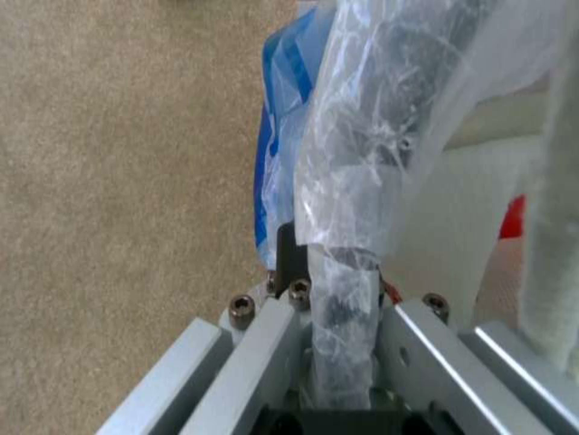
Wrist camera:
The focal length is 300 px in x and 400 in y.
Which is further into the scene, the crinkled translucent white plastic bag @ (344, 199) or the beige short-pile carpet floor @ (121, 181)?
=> The beige short-pile carpet floor.
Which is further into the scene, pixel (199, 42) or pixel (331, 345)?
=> Pixel (199, 42).
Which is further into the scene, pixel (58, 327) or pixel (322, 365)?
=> Pixel (58, 327).
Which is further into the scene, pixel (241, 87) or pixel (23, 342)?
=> Pixel (241, 87).
